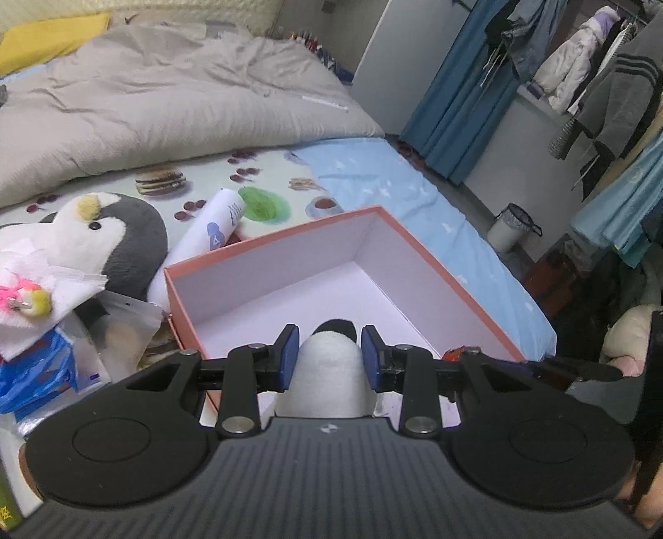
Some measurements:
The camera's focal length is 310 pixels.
From where the picture was taken, point x=218, y=200 is about 42.2 centimetres away.
From where the picture was taken, point x=307, y=12 is about 148.2 centimetres away.
From where the picture was taken, point x=275, y=184 is about 57.4 centimetres away.
From where the picture was taken, point x=88, y=163 is about 37.3 centimetres away.
From where the picture was taken, point x=206, y=446 is about 5.0 centimetres away.
From where the picture was taken, point x=129, y=138 is about 41.4 centimetres away.
The distance from the camera to point x=365, y=185 comes out to 68.2 centimetres.
